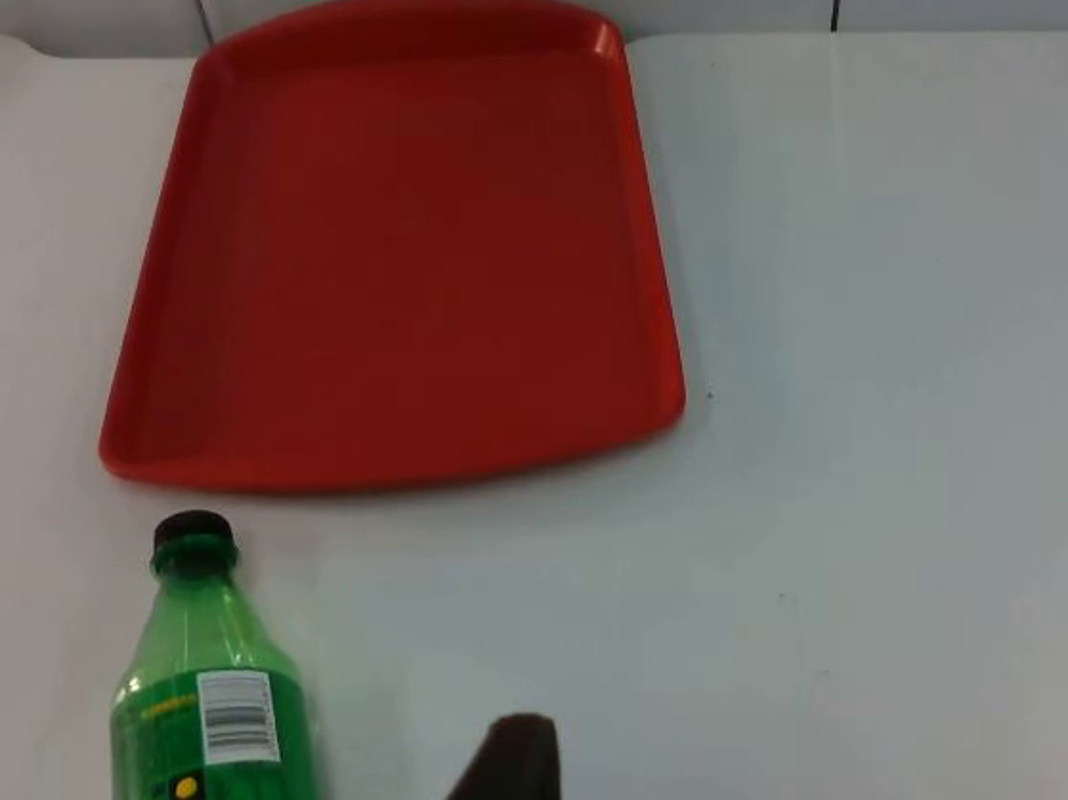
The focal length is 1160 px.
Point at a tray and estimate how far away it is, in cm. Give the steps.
Pixel: (404, 233)
Endpoints: (143, 271), (653, 208)
Size in the image = √((653 − 143)² + (271 − 208)²) = 514 px
Actual size ≈ 26.0 cm
Distance = focal length × actual size / size in the image = 1160 × 26.0 / 514 = 58.7 cm
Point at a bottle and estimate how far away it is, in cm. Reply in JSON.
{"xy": [213, 749], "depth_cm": 37.1}
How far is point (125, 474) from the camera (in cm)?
49.9
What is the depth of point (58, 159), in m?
0.67
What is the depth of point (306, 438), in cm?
52.3
